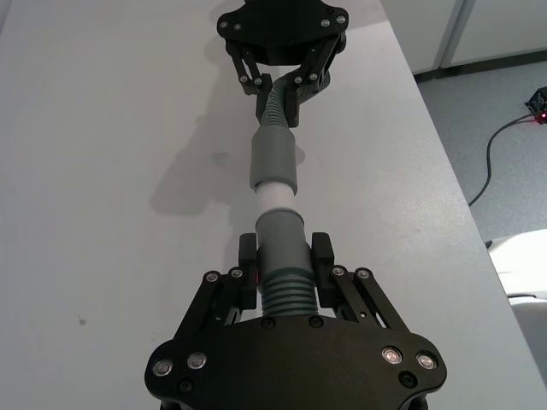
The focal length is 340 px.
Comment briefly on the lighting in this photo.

Soft indoor light with faint shadows

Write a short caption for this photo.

Two black grippers holding a jointed tube

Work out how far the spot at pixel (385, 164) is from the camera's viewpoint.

0.298m.

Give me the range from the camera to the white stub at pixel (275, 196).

0.172m.

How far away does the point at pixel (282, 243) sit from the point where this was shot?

0.158m.

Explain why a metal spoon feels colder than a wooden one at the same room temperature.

Metal conducts heat away from your skin faster than wood does.

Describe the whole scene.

Two black robotic grippers face each other over a pale tabletop, holding the ends of a grey tube assembly with a white section in the middle. To the right of the table, a dark cable lies on a grey floor.

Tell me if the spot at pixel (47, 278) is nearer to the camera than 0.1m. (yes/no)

No.

